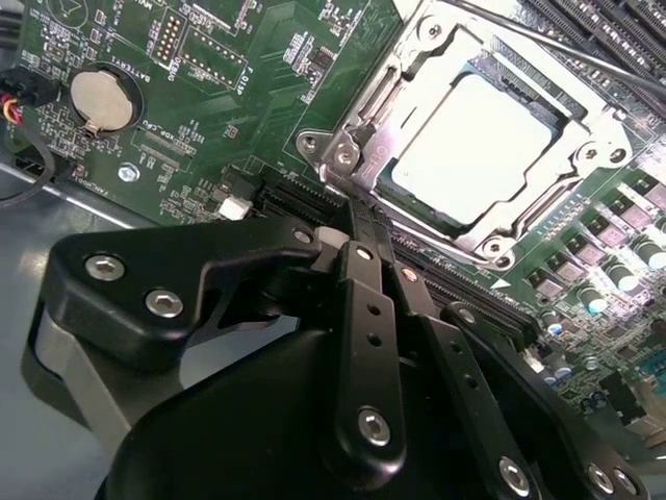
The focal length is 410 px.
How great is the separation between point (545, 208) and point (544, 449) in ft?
0.31

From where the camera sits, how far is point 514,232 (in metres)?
0.16

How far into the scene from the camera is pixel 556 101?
130 millimetres

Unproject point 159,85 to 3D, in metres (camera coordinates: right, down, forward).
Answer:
(-0.057, -0.054, 0.137)

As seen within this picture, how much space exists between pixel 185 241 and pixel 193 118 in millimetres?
74

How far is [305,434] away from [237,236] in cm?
4.9

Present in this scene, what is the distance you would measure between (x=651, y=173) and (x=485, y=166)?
6.4 centimetres

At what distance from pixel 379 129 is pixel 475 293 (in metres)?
0.09

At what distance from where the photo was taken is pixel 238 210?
0.471 ft

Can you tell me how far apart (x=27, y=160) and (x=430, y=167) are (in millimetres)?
141

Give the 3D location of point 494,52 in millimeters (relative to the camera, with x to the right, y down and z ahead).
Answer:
(49, -59, 124)

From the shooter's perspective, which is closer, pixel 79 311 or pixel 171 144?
pixel 79 311

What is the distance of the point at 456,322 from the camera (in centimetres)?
11.4

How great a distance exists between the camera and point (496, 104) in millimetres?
129

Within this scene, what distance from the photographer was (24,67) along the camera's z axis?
135 millimetres

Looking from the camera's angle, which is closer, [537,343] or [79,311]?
[79,311]

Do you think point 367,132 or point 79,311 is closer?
point 79,311

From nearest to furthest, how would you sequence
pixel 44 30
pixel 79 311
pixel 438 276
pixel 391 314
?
pixel 79 311
pixel 391 314
pixel 44 30
pixel 438 276

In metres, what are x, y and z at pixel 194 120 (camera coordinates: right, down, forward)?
(-0.048, -0.045, 0.143)

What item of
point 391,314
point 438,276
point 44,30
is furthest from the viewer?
point 438,276

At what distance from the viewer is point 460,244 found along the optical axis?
0.528ft

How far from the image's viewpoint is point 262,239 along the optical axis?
0.330ft

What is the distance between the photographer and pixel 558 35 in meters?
0.12
